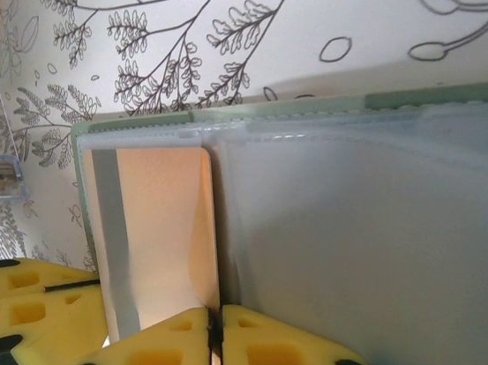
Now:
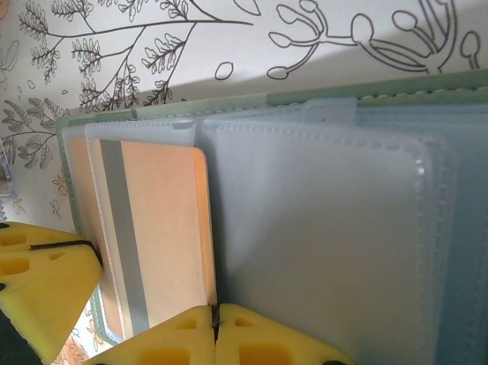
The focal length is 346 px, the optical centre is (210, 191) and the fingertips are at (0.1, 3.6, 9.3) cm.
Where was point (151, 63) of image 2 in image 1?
[220, 41]
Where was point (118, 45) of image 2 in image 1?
[174, 17]
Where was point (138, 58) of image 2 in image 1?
[201, 34]
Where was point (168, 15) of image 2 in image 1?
out of view
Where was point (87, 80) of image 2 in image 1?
[127, 63]
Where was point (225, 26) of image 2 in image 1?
out of view
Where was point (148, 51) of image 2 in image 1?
[218, 25]
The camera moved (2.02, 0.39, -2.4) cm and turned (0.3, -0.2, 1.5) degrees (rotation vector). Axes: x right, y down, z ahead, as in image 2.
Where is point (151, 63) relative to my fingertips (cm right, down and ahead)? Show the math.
Same point in image 1: (220, 41)
Lens distortion: small
With the camera's turn undone = (220, 41) rotated by (-0.3, 0.2, -1.5) degrees = (217, 43)
Parallax in x = 217 - 151 = 66 px
Pixels from centre = 217 - 210 = 7 px
Depth = (focal length × move right - pixels from centre × move ahead) / parallax = (346 × 2.02 - 7 × (-2.4)) / 66 = (698.92 - (-16.8)) / 66 = 715.72 / 66 = 10.8 cm
Right of the camera = (x - centre x) × depth / focal length = (151 - 210) × 10.8 / 346 = -1.8 cm
Down from the camera = (y - centre y) × depth / focal length = (63 - 191) × 10.8 / 346 = -4.0 cm
Offset = (right, down, depth) - fingertips = (-1.8, -4.0, 10.8) - (0.1, 3.6, 9.3) = (-1.9, -7.6, 1.5) cm
If I closed now, would that point be between the fingertips? no
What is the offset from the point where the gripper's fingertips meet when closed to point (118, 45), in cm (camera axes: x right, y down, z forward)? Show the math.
Same point in image 1: (174, 17)
Lens distortion: small
With the camera's turn undone = (174, 17) rotated by (-0.3, 0.2, -1.5) degrees = (171, 20)
Parallax in x = 171 - 118 = 53 px
Pixels from centre = 171 - 210 = -39 px
Depth = (focal length × move right - pixels from centre × move ahead) / parallax = (346 × 2.02 - (-39) × (-2.4)) / 53 = (698.92 - 93.6) / 53 = 605.32 / 53 = 11.4 cm
Right of the camera = (x - centre x) × depth / focal length = (118 - 210) × 11.4 / 346 = -3.0 cm
Down from the camera = (y - centre y) × depth / focal length = (45 - 191) × 11.4 / 346 = -4.8 cm
Offset = (right, down, depth) - fingertips = (-3.0, -4.8, 11.4) - (0.1, 3.6, 9.3) = (-3.1, -8.4, 2.1) cm
If I closed now, would that point be between the fingertips? no
